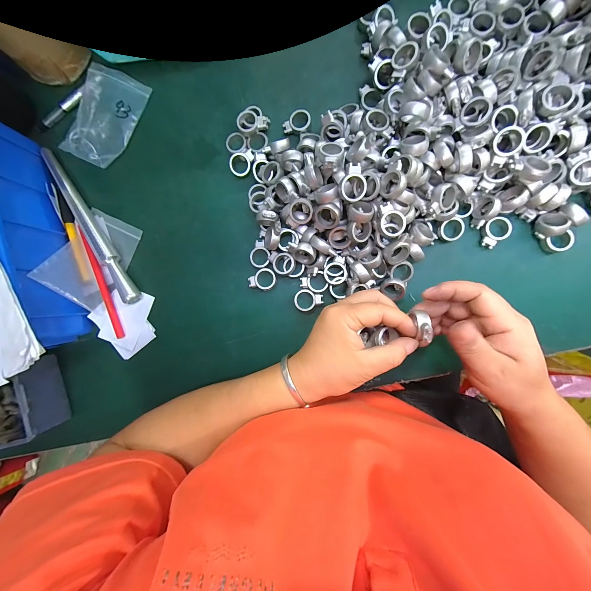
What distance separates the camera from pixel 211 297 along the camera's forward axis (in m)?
0.312

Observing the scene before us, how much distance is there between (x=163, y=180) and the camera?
32.5 cm

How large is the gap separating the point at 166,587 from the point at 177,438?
12.4 cm

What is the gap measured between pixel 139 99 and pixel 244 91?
0.136 metres

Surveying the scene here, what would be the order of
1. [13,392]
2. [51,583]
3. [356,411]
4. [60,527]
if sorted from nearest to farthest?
[51,583] → [60,527] → [356,411] → [13,392]

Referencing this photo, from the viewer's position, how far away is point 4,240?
25.5 centimetres

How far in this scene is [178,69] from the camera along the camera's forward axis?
32.2 centimetres

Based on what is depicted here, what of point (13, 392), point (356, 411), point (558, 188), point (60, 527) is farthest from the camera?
point (13, 392)

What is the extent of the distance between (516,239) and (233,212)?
32.7 cm

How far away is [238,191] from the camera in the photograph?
1.019ft

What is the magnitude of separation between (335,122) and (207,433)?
1.096ft

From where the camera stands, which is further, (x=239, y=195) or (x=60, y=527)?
(x=239, y=195)

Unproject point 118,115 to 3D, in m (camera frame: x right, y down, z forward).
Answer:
(-0.223, -0.226, 0.313)

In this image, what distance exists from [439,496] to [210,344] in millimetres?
261

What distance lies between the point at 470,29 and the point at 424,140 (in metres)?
0.151

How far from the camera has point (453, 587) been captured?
0.117 metres

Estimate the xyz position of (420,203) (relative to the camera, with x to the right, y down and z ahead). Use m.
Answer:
(0.131, -0.097, 0.262)

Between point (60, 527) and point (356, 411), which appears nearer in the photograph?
point (60, 527)

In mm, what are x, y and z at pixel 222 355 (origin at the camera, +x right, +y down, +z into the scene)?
(-91, 76, 312)

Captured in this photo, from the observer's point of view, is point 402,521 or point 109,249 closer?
point 402,521

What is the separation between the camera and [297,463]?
16.3cm

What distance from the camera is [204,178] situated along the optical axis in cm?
31.7

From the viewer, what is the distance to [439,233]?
275mm
